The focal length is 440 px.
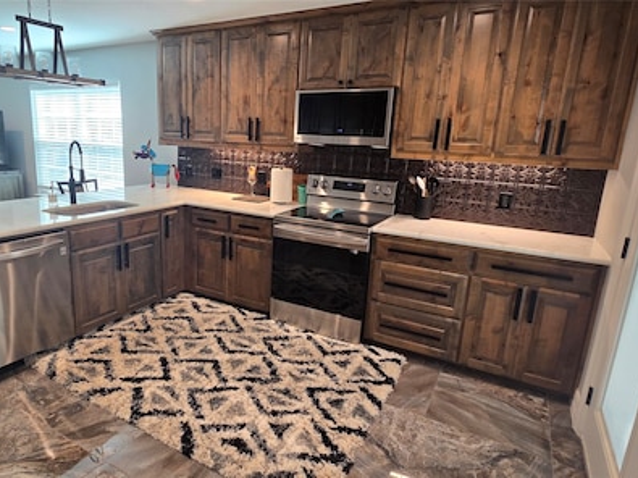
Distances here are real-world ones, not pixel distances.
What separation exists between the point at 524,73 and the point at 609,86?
43 centimetres

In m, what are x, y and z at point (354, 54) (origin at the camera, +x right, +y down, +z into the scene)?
(0.23, -1.32, 3.20)

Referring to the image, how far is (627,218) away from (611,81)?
0.88 m

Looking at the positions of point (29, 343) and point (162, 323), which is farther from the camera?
point (162, 323)

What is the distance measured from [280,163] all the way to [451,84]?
1.56m

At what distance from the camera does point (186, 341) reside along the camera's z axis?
9.88ft

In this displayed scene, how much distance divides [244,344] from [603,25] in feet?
9.30

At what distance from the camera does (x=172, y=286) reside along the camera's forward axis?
368 cm

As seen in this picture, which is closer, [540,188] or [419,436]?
[419,436]

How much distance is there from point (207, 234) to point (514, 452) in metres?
2.53

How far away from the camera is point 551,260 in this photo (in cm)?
264

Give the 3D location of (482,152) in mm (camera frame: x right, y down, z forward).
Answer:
(1010, -551, 2979)

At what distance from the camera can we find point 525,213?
3.22 m

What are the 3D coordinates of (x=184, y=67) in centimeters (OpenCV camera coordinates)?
(-120, -153, 376)

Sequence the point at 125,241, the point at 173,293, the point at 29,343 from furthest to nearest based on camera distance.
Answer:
the point at 173,293 → the point at 125,241 → the point at 29,343

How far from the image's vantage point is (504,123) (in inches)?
115

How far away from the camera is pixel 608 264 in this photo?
2537 millimetres

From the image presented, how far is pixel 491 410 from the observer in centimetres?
265

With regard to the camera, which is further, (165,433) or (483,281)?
(483,281)

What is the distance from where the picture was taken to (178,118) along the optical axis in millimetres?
3916

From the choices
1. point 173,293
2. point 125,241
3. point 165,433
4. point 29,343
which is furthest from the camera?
point 173,293

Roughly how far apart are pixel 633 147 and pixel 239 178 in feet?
9.43

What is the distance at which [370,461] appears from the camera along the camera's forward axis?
2117 mm
